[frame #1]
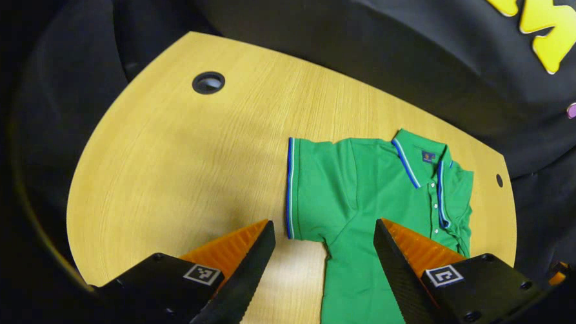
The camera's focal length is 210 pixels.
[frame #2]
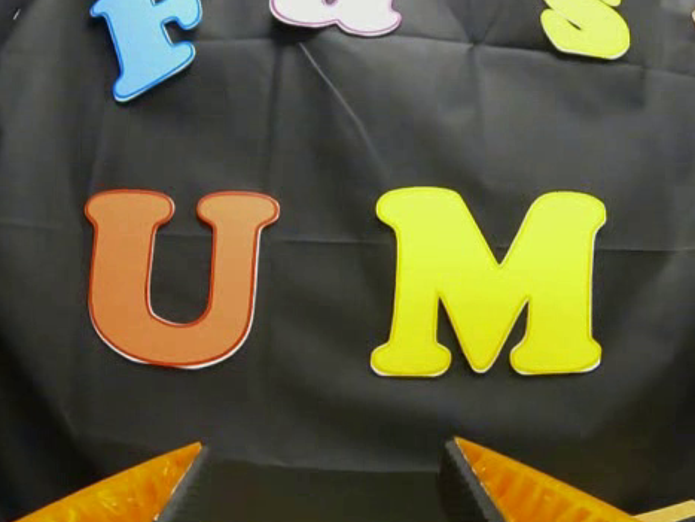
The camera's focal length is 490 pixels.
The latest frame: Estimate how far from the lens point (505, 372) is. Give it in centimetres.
52.5

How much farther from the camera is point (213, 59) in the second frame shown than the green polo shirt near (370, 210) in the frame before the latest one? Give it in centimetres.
27.3

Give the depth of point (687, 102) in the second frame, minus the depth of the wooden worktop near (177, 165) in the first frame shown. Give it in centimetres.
30.4

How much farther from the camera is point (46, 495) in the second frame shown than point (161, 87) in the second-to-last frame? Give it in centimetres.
25.9

